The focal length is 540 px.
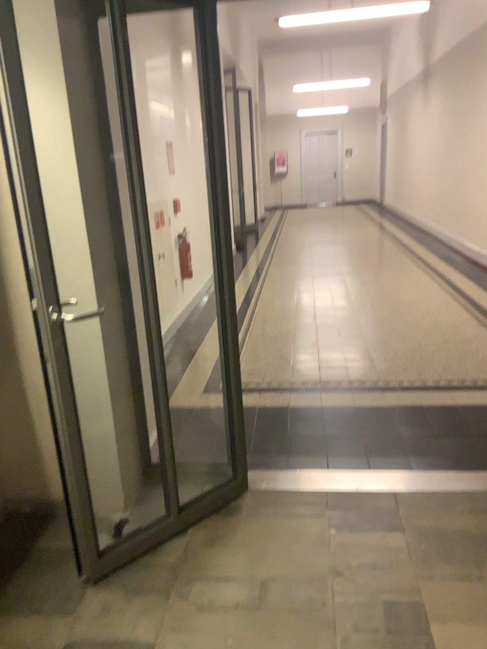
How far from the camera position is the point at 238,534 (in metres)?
2.21

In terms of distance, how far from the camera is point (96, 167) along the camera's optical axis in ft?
7.21

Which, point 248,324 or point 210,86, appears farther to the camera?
point 248,324

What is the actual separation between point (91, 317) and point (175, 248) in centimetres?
47

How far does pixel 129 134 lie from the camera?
6.02ft

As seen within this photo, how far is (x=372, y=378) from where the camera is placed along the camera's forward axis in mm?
3801

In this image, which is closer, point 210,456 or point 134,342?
point 134,342

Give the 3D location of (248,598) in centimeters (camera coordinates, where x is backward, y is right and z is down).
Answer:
(-186, 2, 97)

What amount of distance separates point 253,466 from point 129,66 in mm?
1810

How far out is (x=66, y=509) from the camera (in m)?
2.03

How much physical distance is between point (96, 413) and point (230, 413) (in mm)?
585

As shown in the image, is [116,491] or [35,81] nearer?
[35,81]

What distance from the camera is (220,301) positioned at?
2.34m

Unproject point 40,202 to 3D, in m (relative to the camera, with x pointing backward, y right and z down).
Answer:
(-1.73, -0.65, -0.37)

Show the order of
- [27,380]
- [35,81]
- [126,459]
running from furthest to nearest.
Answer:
[126,459]
[27,380]
[35,81]

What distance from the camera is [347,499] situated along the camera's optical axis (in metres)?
2.41

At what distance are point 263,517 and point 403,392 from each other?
1.53 m

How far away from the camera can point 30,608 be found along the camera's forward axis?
6.31 feet

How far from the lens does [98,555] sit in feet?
6.64

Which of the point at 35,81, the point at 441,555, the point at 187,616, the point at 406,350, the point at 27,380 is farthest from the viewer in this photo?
the point at 406,350

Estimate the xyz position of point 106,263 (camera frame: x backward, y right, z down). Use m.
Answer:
(-2.20, -0.56, -0.22)

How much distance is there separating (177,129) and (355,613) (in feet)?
6.23

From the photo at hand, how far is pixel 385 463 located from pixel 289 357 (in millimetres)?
1495
